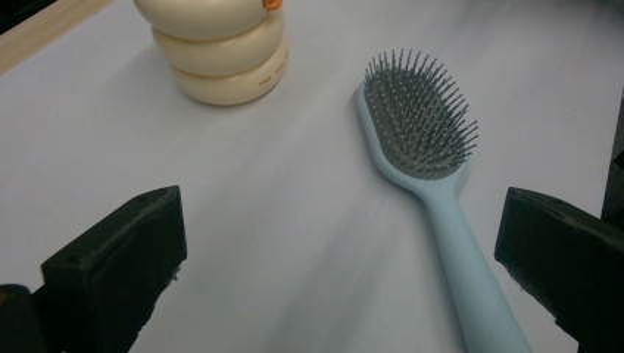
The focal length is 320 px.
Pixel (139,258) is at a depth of 6.5cm.
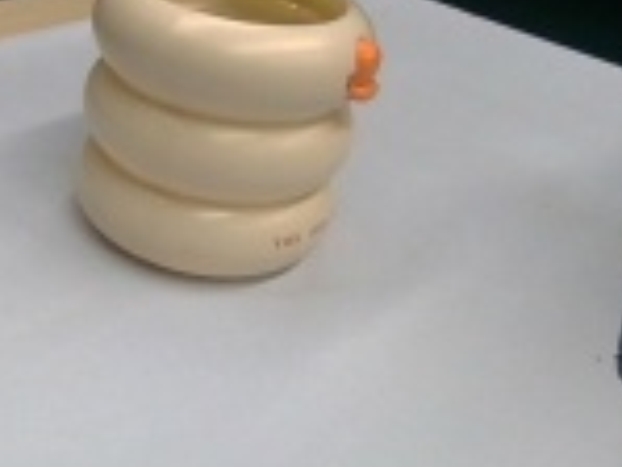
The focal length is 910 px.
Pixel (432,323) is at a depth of 35.7cm.
